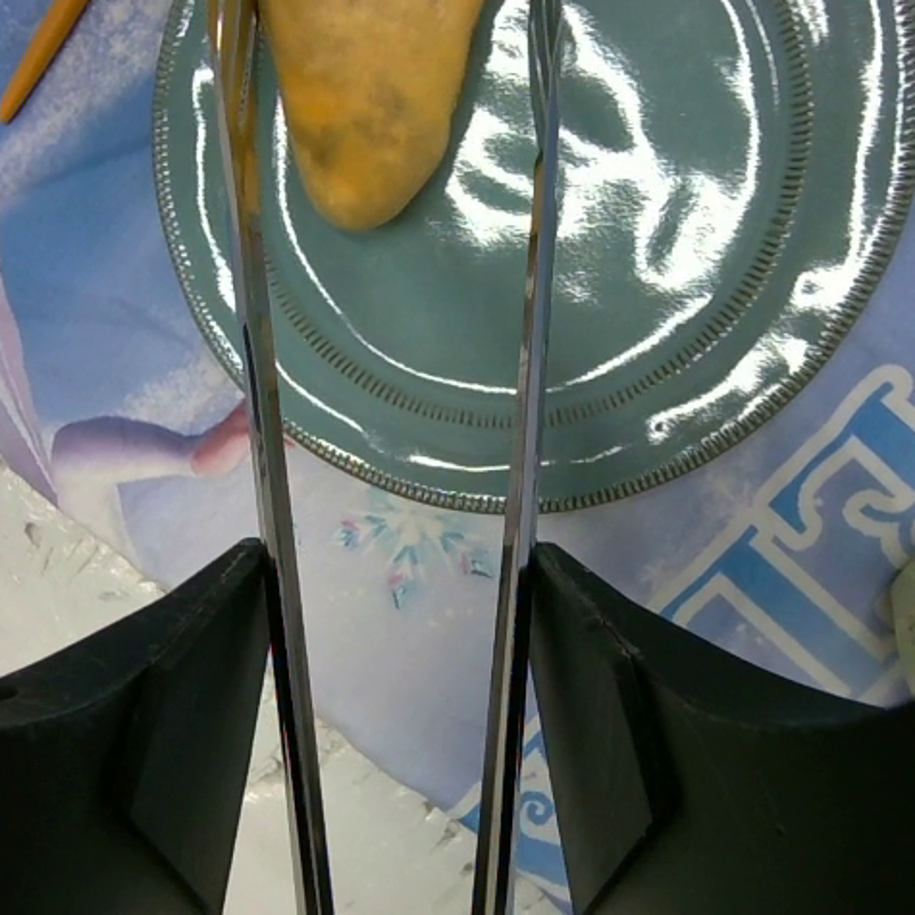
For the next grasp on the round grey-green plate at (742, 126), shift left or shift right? right
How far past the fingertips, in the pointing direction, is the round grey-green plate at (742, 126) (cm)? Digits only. 12.8
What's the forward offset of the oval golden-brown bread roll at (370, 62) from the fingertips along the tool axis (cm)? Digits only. 12.6
